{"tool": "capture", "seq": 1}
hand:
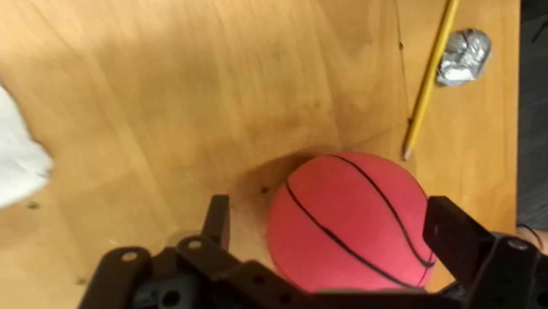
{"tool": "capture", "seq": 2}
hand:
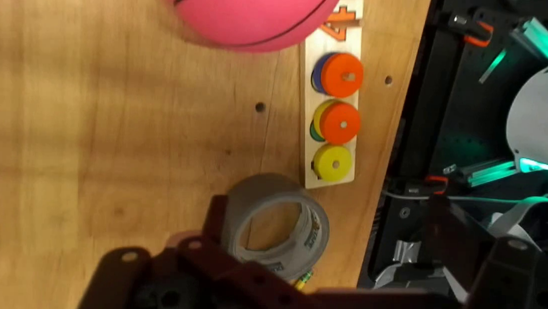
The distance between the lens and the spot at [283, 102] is 33.1 centimetres.
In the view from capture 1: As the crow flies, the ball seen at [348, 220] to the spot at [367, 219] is 1.1 centimetres.
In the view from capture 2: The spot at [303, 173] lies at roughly 35.0 centimetres from the camera.
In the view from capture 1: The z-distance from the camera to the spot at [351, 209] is 22.3 centimetres.
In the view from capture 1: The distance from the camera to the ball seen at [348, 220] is 22.0 centimetres.
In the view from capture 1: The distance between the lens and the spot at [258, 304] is 8.2 centimetres.
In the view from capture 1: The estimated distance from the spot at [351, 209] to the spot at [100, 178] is 16.8 centimetres.
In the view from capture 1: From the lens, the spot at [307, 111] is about 29.9 centimetres away.
